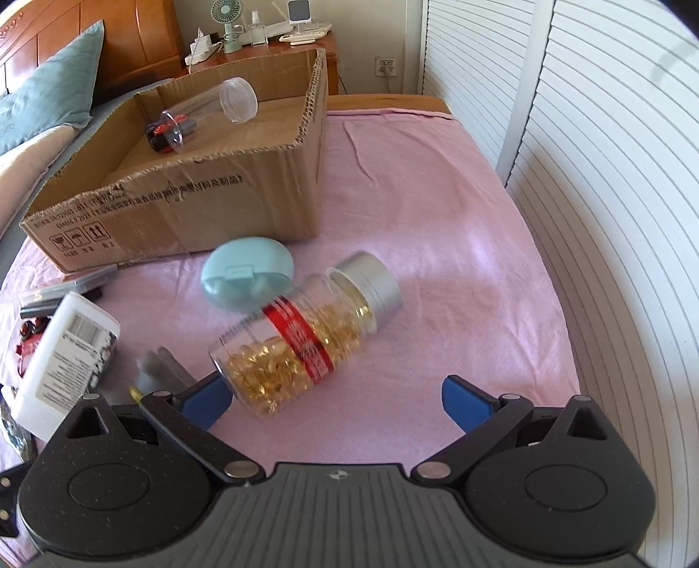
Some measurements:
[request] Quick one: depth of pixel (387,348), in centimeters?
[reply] 17.6cm
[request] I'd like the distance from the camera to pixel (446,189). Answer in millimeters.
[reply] 242mm
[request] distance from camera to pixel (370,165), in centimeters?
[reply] 26.6cm
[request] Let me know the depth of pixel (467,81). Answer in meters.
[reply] 0.657m
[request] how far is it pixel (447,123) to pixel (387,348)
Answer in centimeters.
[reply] 27.2cm
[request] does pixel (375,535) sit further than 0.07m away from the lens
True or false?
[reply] False
